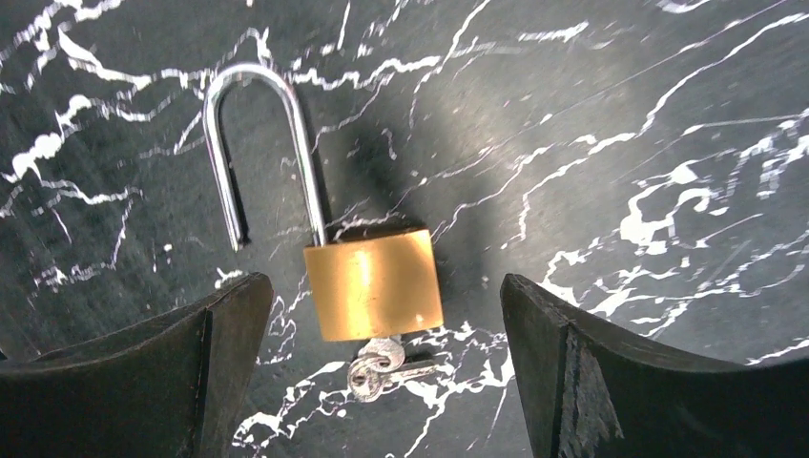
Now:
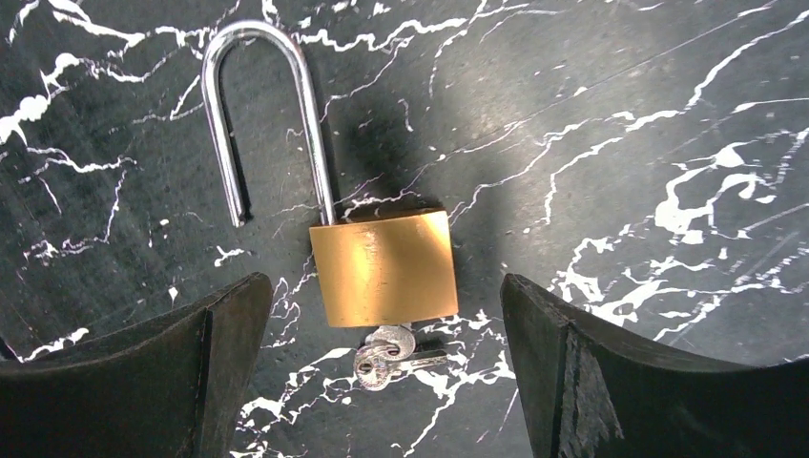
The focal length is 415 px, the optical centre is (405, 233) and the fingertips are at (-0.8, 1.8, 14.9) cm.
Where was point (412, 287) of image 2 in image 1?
[399, 301]
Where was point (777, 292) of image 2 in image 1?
[736, 296]
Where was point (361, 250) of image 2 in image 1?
[351, 268]
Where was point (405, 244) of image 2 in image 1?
[393, 261]
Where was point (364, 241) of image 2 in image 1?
[355, 259]
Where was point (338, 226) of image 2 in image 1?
[329, 246]
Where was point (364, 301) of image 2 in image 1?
[356, 316]
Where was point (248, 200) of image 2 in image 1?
[246, 225]
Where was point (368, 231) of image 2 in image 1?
[358, 250]
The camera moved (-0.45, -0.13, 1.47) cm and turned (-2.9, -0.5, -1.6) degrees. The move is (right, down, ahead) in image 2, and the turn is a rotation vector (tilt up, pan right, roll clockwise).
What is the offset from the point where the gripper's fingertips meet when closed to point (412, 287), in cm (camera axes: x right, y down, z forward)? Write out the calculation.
In image 1: (399, 301)
Lens distortion: small
With the camera's turn undone = (399, 301) rotated by (2.9, 0.5, 1.6) degrees = (401, 279)
Parallax in x = 401 - 412 = -11 px
Pixels from centre = 401 - 405 = -4 px
Depth = (focal length * move right - pixels from centre * move ahead) / parallax = (415 * (-0.45) - (-4) * 1.47) / (-11) = (-186.75 - (-5.88)) / (-11) = -180.87 / (-11) = 16.4 cm
Right of the camera = (x - centre x) * depth / focal length = (412 - 405) * 16.4 / 415 = 0.3 cm
Down from the camera = (y - centre y) * depth / focal length = (287 - 233) * 16.4 / 415 = 2.1 cm
Offset = (right, down, depth) - fingertips = (0.3, 2.1, 16.4) - (-0.8, 1.8, 14.9) = (1.1, 0.3, 1.5) cm
Between the fingers? maybe
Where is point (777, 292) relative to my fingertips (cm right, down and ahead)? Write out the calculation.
In image 1: (736, 296)
Lens distortion: small
With the camera's turn undone = (736, 296) rotated by (2.9, 0.5, 1.6) degrees = (738, 284)
Parallax in x = 738 - 777 = -39 px
Pixels from centre = 738 - 405 = 333 px
Depth = (focal length * move right - pixels from centre * move ahead) / parallax = (415 * (-0.45) - 333 * 1.47) / (-39) = (-186.75 - 489.51) / (-39) = -676.26 / (-39) = 17.3 cm
Right of the camera ≈ 15.7 cm
Down from the camera ≈ 2.5 cm
Offset = (right, down, depth) - fingertips = (15.7, 2.5, 17.3) - (-0.8, 1.8, 14.9) = (16.5, 0.7, 2.4) cm
Between the fingers? no
